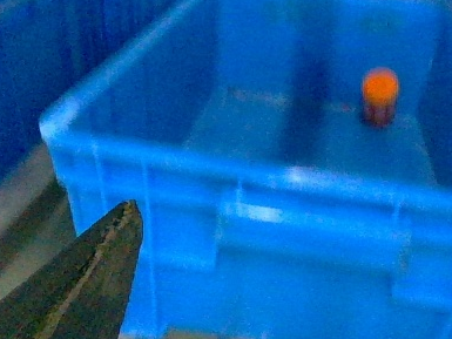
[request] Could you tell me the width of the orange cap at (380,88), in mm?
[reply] Around 46 mm, I'd say.
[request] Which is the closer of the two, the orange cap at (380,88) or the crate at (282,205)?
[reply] That would be the crate.
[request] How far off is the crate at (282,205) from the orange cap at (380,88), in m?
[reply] I get 0.402 m.
